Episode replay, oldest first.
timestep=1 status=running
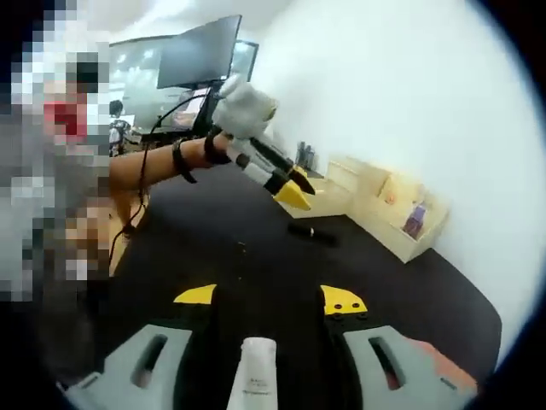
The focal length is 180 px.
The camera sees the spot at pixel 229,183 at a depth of 51.9 cm.
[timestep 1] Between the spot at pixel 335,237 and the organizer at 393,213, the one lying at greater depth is the organizer at 393,213.
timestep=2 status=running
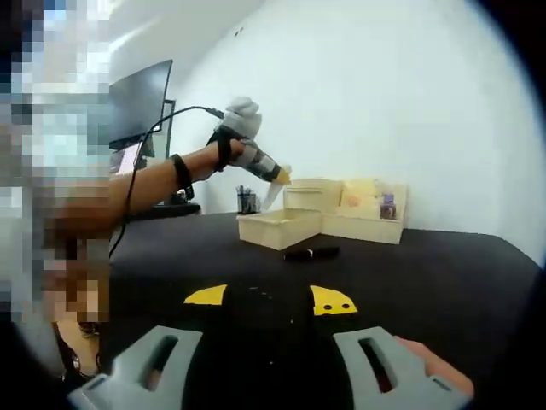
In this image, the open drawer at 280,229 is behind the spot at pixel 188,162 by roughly 9.2 cm.
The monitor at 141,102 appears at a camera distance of 54.7 cm.
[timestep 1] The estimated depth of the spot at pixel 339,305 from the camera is 8.1 cm.
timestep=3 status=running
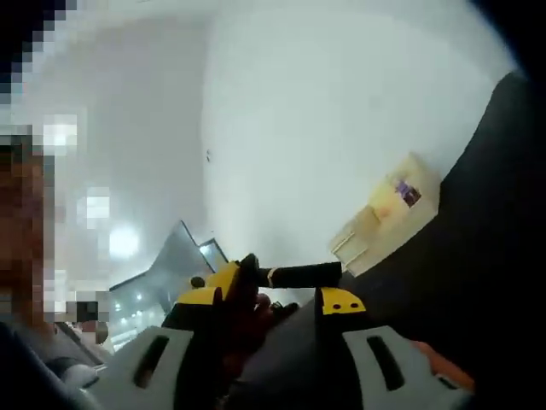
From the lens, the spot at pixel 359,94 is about 45.6 cm away.
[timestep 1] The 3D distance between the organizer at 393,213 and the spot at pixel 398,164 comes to 21.5 cm.
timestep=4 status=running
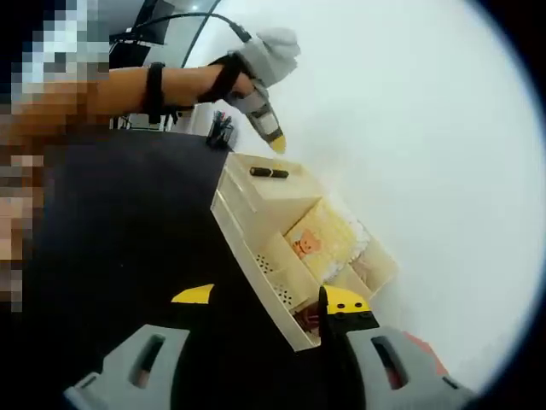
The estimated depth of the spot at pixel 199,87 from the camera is 15.0 cm.
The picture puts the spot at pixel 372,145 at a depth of 31.6 cm.
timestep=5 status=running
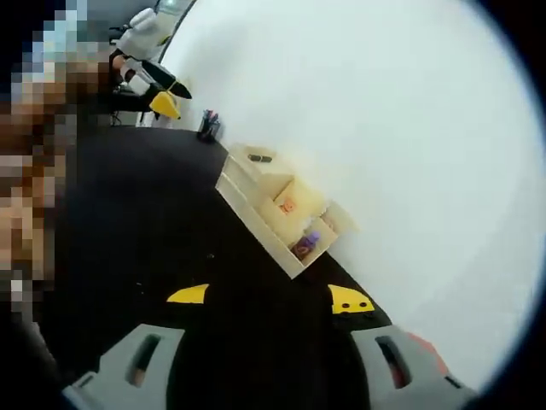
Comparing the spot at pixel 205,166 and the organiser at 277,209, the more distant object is the spot at pixel 205,166.
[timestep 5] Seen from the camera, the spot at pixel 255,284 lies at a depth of 34.6 cm.
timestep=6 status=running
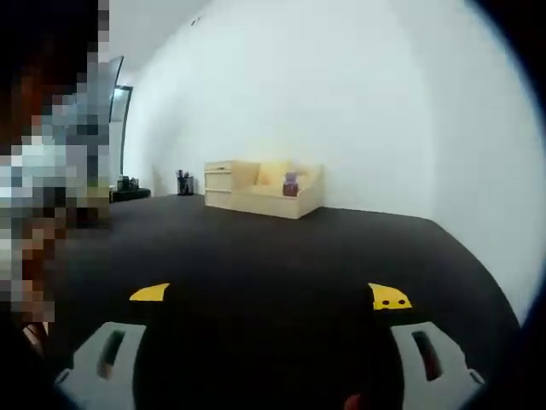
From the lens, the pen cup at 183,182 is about 88.5 cm away.
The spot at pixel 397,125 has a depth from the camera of 42.8 cm.
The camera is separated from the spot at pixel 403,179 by 44.8 cm.
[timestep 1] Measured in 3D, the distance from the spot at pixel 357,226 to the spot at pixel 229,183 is 37.2 cm.
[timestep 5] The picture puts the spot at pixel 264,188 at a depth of 45.9 cm.
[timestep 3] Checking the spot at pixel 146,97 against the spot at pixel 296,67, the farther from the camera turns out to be the spot at pixel 146,97.
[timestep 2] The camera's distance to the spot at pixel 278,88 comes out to 79.5 cm.
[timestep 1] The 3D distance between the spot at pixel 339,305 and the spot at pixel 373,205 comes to 43.4 cm.
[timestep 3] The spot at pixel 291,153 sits 82.7 cm from the camera.
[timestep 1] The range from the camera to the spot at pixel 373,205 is 43.8 cm.
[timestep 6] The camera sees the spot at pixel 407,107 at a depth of 39.2 cm.
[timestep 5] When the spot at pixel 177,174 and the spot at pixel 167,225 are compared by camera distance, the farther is the spot at pixel 177,174.
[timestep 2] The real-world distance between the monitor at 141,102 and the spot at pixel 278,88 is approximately 67.7 cm.
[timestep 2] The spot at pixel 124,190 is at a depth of 18.7 cm.
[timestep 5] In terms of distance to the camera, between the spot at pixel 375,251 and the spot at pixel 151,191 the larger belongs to the spot at pixel 375,251.
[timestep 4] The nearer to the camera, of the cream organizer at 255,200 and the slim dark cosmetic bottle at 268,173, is the cream organizer.
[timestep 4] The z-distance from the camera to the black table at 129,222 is 26.4 cm.
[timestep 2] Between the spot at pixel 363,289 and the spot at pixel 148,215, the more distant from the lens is the spot at pixel 148,215.
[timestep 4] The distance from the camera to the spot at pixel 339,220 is 30.8 cm.
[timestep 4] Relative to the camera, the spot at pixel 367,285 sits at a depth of 27.9 cm.
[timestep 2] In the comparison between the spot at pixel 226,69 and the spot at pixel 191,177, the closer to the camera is the spot at pixel 191,177.
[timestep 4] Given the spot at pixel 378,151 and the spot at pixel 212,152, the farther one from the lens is the spot at pixel 212,152.
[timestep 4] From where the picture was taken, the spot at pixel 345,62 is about 32.1 cm away.
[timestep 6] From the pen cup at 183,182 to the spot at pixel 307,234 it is 79.5 cm.
